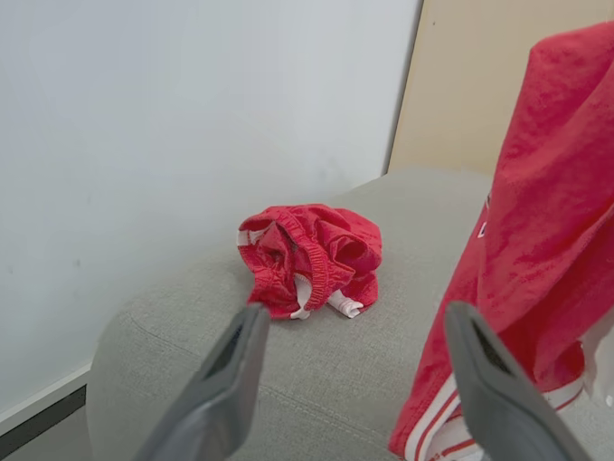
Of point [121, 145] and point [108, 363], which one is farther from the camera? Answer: point [121, 145]
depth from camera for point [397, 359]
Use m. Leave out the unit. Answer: 0.393
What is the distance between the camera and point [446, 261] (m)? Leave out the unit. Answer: 0.559
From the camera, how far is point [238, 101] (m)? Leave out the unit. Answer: 0.867
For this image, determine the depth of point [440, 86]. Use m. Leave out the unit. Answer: 1.408
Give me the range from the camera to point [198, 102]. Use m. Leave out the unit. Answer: 0.783
